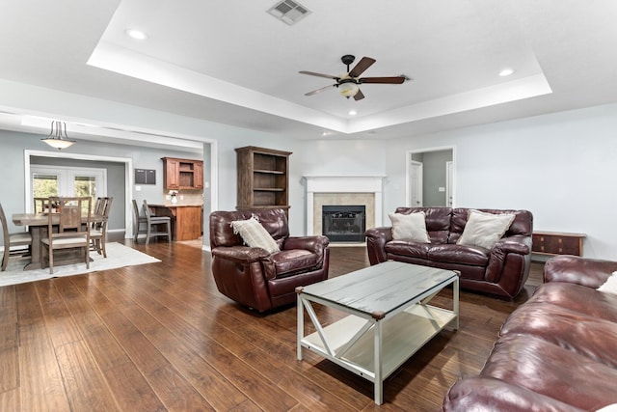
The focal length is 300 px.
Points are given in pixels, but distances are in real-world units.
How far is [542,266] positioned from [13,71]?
23.6 ft

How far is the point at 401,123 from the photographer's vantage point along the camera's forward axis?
5.39m

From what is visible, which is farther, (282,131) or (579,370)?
(282,131)

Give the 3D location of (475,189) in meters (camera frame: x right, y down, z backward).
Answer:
(3.08, -0.30, -5.55)

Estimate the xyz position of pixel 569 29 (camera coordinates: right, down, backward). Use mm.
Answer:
(2097, -1418, -2420)

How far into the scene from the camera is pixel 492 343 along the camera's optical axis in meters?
2.15

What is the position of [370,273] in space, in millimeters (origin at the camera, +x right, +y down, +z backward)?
(506, 549, -2449)

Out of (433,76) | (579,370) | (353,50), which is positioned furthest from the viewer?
(433,76)

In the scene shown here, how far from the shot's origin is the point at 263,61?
3.51 m

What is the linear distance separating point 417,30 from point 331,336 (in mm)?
2831

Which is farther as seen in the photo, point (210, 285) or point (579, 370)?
point (210, 285)

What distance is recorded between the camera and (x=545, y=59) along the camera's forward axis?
9.60 ft

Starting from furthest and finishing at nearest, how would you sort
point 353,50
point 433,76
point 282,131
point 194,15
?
1. point 282,131
2. point 433,76
3. point 353,50
4. point 194,15

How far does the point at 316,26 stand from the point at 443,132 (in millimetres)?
4092

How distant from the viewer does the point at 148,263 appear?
471 centimetres

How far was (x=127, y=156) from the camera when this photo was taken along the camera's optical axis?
778cm

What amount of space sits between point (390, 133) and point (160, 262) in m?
4.90

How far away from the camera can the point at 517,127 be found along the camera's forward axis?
16.6ft

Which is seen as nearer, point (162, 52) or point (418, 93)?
point (162, 52)

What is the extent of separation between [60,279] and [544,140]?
7242mm

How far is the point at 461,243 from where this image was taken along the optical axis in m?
3.65

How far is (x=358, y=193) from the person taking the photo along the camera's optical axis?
6.92 m

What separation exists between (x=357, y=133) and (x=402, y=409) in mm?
5314
